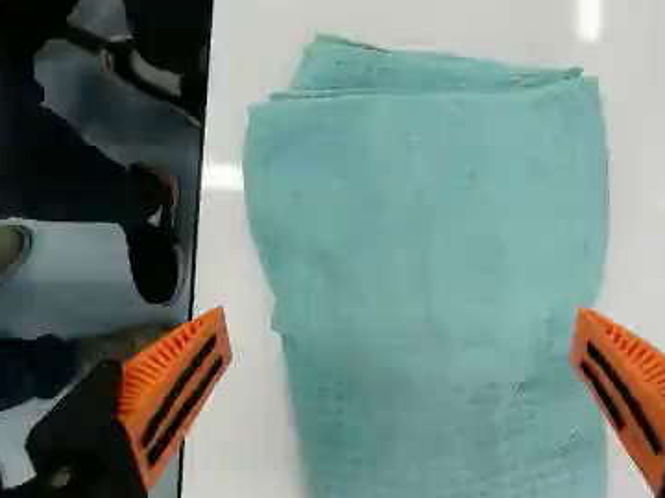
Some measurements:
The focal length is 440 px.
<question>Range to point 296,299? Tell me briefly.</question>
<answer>Relative to the camera, point 296,299 sits at a depth of 22.7 cm.</answer>
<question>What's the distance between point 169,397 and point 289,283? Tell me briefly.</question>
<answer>As the crow flies, point 169,397 to point 289,283 is 9.0 cm.</answer>
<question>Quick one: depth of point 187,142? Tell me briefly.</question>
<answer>Point 187,142 has a depth from the camera of 104.3 cm.</answer>
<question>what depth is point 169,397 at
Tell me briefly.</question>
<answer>In this image, the depth of point 169,397 is roughly 14.8 cm.</answer>
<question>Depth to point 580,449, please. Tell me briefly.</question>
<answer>The z-distance from the camera to point 580,449 is 21.6 cm.</answer>
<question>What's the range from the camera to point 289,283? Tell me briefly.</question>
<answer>From the lens, point 289,283 is about 22.8 cm away.</answer>
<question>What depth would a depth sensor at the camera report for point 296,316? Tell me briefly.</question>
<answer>Relative to the camera, point 296,316 sits at a depth of 22.7 cm.</answer>
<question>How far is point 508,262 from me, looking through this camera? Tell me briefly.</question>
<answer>Seen from the camera, point 508,262 lies at a depth of 21.9 cm.</answer>
